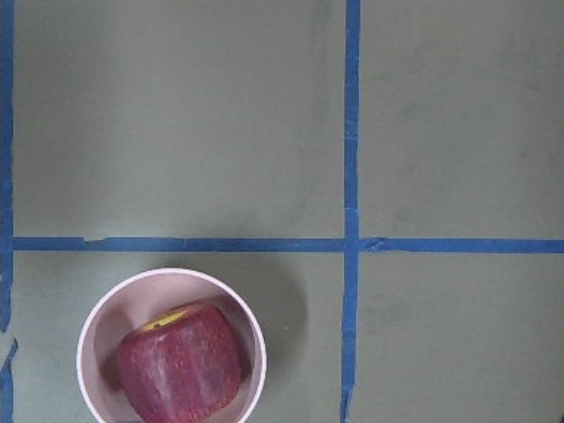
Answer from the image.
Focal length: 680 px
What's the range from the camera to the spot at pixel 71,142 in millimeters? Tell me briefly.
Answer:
The camera is 480 mm from the spot at pixel 71,142.
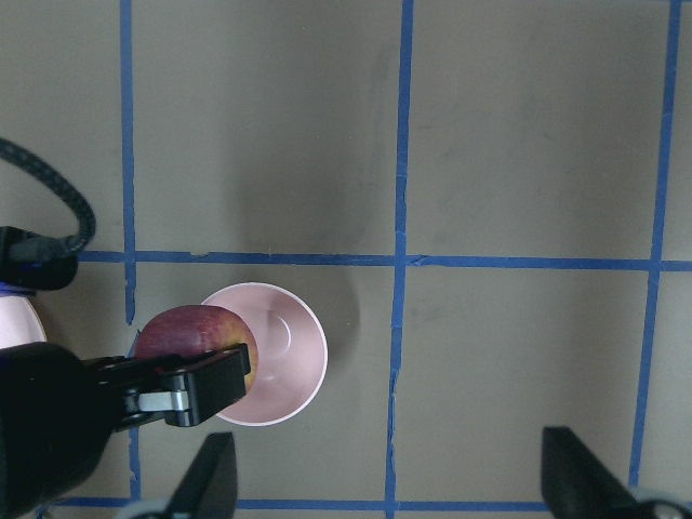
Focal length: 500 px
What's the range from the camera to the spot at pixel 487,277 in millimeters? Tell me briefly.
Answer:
The camera is 459 mm from the spot at pixel 487,277.
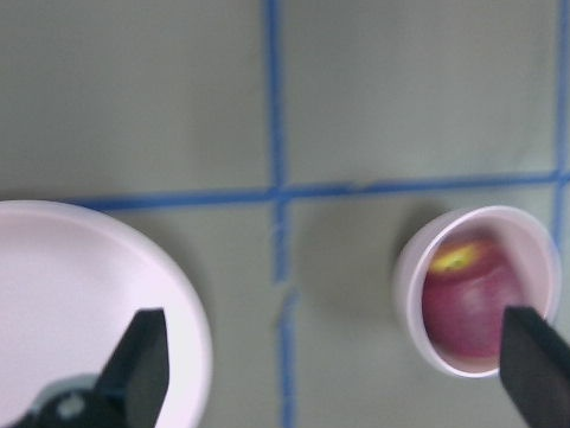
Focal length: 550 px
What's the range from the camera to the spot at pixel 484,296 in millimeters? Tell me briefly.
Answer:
The camera is 382 mm from the spot at pixel 484,296.
